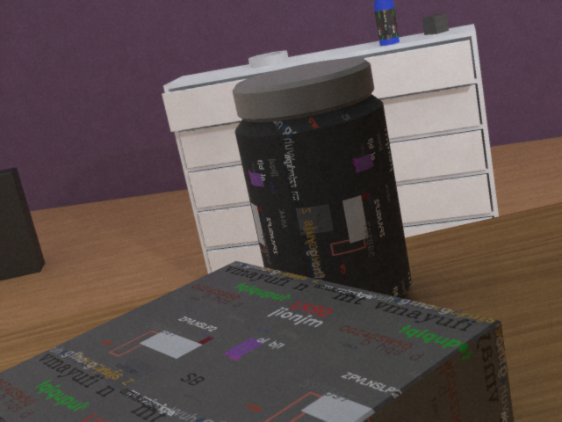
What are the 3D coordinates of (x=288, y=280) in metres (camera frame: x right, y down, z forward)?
(0.003, 0.026, 0.295)

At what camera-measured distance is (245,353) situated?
0.800 feet

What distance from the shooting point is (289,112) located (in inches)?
12.84

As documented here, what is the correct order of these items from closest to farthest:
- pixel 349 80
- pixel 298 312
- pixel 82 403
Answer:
pixel 82 403, pixel 298 312, pixel 349 80

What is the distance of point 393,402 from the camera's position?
204 mm

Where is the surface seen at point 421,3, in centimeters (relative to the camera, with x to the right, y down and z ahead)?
(55.1, -81.2, 310.1)

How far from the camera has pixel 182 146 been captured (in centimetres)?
218.3

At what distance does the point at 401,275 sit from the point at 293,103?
0.095 meters

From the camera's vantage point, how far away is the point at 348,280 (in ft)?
1.126

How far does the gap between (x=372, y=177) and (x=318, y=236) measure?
0.112 ft

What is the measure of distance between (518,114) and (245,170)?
117.73 inches

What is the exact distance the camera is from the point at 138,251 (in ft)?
9.174

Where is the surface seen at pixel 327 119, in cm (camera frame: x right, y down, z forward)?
(1.9, -3.8, 32.7)

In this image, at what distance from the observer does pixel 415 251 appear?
426mm

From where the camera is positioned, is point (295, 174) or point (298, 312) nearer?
point (298, 312)

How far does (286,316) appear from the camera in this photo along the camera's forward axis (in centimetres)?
26.5

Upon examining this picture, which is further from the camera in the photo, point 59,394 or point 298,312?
point 298,312

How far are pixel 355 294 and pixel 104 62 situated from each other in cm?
334.1

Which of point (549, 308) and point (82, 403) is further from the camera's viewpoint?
point (549, 308)

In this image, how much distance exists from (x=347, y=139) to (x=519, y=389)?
11.9 centimetres

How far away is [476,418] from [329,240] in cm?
12.4

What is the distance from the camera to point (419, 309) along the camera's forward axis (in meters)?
0.249

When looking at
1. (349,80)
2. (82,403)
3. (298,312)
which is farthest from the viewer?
(349,80)
